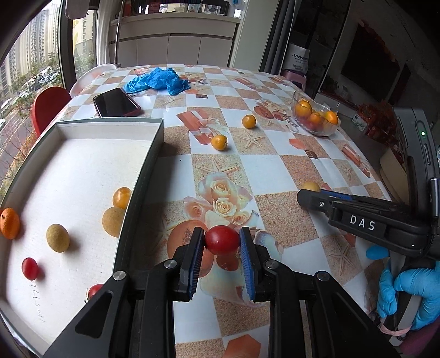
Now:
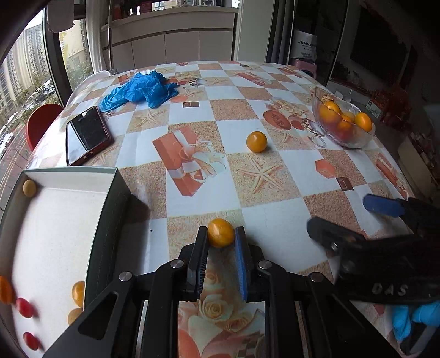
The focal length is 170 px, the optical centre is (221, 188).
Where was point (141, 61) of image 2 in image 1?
[144, 59]
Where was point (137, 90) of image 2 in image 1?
[160, 80]
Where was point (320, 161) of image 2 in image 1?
[293, 139]
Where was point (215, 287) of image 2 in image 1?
[224, 193]
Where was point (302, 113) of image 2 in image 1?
[283, 110]
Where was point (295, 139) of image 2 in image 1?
[275, 125]
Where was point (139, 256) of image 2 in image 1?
[171, 174]
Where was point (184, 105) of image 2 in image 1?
[196, 96]
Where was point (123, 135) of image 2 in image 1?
[151, 109]
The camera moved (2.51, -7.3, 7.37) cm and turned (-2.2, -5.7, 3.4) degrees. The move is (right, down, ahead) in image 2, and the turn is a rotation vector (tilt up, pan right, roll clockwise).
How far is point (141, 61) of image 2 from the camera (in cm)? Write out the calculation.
In image 1: (144, 59)
Lens distortion: too large to triangulate
Estimated depth ≈ 103.4 cm
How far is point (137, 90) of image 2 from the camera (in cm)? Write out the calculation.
In image 1: (160, 80)
Lens distortion: too large to triangulate
Estimated depth ≈ 23.0 cm
